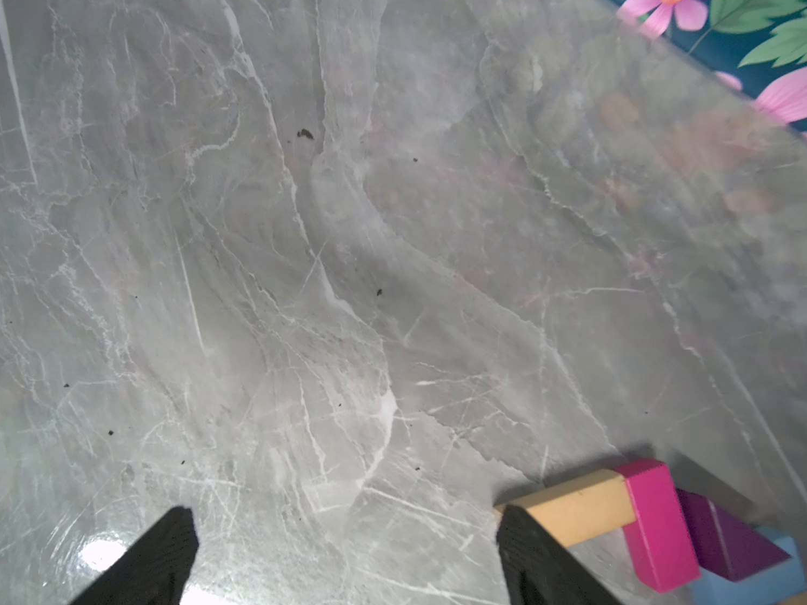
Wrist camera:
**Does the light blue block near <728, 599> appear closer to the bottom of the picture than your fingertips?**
Yes.

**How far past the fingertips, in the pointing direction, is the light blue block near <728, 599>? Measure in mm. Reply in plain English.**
Looking down the gripper's axis, the fingertips are behind the light blue block near <728, 599> by 54 mm.

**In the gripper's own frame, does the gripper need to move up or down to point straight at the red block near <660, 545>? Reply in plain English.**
To aim directly at the red block near <660, 545>, the end effector must shift, in its own frame, down.

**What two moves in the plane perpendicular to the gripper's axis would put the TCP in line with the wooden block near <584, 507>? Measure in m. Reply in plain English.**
In the tool frame, pointing the fingers straight at the wooden block near <584, 507> calls for a shift of 0.129 m to the right and 0.093 m down.

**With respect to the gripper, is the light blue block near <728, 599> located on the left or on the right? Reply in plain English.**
The light blue block near <728, 599> lies to the gripper's right.

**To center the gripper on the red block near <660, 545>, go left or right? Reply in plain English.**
Relative to the gripper, the red block near <660, 545> is on the right.

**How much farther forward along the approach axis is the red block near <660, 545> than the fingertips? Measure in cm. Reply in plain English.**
The approach depth from the fingertips to the red block near <660, 545> is about 6.6 cm.

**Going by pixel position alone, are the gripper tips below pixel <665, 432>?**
Yes.

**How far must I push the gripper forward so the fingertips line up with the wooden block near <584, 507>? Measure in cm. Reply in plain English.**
Projected onto the approach axis, the distance from the fingertips to the wooden block near <584, 507> comes to 7.4 cm.

